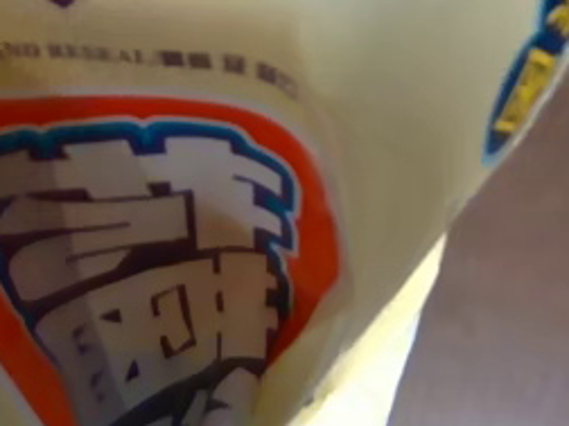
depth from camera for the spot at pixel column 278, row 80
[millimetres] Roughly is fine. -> Roughly 212 mm
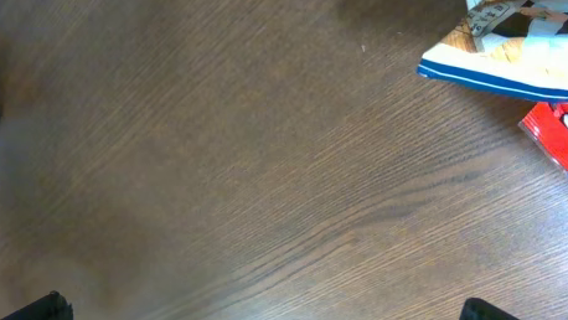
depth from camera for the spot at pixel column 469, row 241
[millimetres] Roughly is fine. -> Roughly 291 mm
